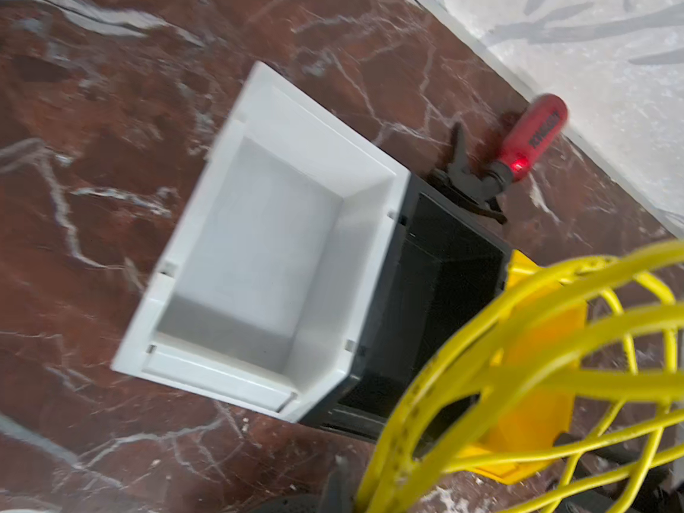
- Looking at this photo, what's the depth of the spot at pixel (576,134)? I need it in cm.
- The spot at pixel (576,134) sits about 54.1 cm away.
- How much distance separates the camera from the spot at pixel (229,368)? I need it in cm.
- That's 25.2 cm.
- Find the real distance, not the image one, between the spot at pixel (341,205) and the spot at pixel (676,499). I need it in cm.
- 32.1 cm or so.
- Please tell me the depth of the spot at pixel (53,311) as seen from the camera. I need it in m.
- 0.248 m from the camera.
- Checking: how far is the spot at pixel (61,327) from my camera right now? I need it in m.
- 0.249 m or so.
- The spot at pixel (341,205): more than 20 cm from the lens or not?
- Yes.
